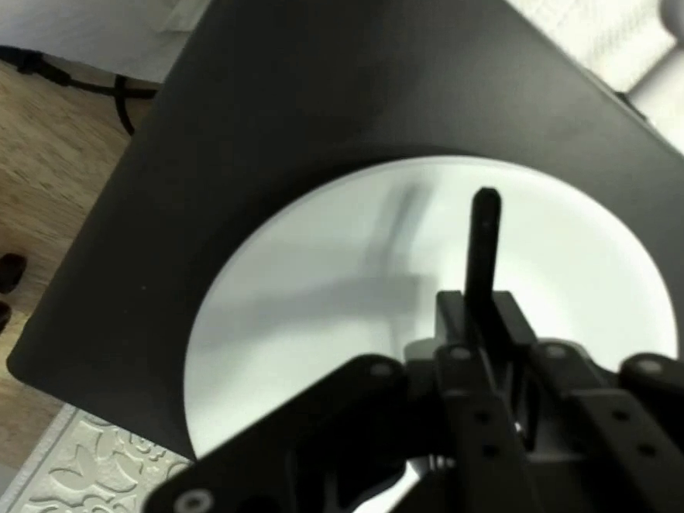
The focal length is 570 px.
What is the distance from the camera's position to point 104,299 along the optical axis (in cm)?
20.0

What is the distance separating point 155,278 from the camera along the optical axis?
197mm

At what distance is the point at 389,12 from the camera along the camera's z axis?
0.550ft

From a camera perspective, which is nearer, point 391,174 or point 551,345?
point 551,345

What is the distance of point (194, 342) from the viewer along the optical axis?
18.3 centimetres

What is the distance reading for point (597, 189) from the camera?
0.617 ft

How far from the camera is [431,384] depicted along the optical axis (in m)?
0.12

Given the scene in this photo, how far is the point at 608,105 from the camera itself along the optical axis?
7.03 inches

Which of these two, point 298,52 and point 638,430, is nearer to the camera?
point 638,430

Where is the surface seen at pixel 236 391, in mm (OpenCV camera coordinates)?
(-35, 45, 189)

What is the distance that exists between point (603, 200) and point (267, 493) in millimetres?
153

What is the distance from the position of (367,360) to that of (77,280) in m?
0.12

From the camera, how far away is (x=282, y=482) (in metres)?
0.09

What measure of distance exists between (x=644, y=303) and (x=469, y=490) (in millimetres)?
132

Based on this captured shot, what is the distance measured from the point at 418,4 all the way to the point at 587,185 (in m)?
0.08

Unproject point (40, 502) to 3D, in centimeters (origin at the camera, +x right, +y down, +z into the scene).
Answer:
(-16.4, 13.5, 31.9)

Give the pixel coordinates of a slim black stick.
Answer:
(485,235)

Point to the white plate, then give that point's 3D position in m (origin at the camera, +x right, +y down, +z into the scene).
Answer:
(575,242), at (0.073, -0.004, 0.174)
